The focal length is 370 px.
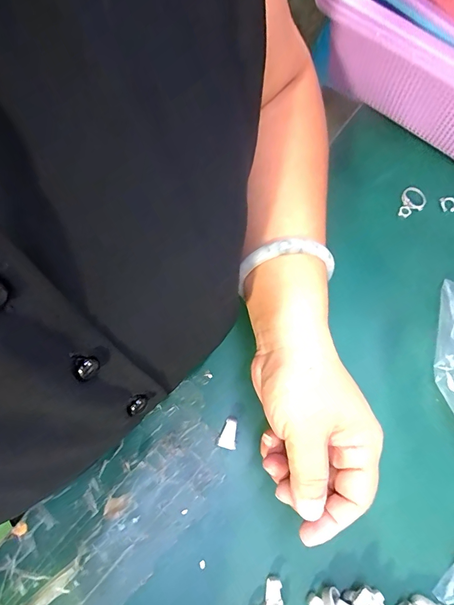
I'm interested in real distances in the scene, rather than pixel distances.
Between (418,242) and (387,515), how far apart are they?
23.0cm

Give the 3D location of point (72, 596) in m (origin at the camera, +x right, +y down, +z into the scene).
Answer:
(-0.105, 0.198, 0.227)

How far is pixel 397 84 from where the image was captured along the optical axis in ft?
1.131

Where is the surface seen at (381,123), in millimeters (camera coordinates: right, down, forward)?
(150, -171, 394)

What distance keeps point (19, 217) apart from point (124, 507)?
21.4 cm

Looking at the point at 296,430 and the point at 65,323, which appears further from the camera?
the point at 296,430

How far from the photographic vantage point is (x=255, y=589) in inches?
9.17

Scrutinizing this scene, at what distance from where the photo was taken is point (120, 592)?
229 mm

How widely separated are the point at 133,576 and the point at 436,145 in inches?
17.37

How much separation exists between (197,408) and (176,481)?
55 mm

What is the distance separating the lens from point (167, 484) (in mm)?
257

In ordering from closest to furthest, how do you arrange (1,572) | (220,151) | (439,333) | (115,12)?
(115,12)
(220,151)
(1,572)
(439,333)

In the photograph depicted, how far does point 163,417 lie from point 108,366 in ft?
0.433

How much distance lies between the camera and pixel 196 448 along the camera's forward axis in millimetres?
267

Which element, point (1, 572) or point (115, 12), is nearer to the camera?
point (115, 12)

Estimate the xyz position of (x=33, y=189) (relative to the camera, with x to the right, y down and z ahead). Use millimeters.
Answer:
(-64, -36, 127)

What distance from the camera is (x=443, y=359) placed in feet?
0.980

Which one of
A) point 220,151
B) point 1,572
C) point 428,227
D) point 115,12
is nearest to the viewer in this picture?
point 115,12

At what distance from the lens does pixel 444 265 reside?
338 millimetres

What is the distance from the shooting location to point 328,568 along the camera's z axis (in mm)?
244

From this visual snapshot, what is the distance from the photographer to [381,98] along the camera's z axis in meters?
0.373

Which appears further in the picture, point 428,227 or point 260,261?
point 428,227

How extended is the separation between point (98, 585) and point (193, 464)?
0.101 metres
